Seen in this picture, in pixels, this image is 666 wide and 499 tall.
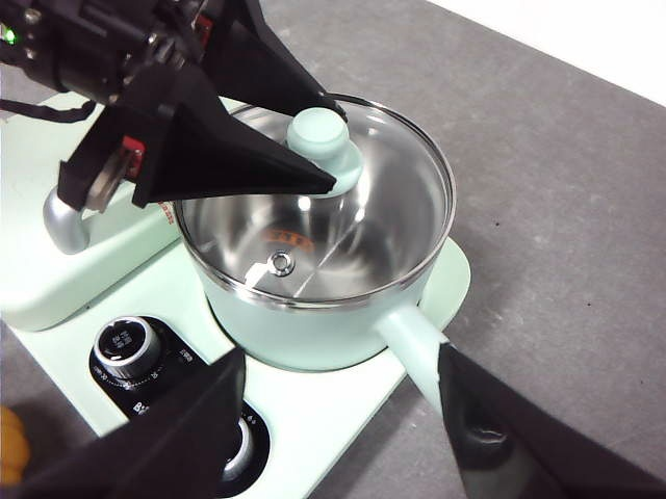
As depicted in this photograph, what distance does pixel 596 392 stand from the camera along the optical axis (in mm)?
355

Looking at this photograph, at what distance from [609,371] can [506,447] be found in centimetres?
34.0

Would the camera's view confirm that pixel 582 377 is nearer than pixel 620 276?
Yes

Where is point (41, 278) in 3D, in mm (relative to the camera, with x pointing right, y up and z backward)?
(-183, -18, -288)

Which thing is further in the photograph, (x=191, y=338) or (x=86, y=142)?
(x=191, y=338)

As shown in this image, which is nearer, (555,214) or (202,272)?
(202,272)

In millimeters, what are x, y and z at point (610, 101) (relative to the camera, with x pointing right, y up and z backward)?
(321, 175, -563)

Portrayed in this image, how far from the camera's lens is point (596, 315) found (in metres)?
0.393

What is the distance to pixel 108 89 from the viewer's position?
0.181 meters

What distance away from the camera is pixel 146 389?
0.282m

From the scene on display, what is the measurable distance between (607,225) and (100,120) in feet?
1.443

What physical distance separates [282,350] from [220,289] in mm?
57

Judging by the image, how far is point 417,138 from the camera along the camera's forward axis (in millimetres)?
288

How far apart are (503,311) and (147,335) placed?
0.896ft

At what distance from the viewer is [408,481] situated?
0.314 m

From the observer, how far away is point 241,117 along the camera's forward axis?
11.60 inches

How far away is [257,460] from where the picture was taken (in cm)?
26.1

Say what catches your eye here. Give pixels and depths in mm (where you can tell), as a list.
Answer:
- glass lid [406, 199]
- knob [317, 129]: 230 mm
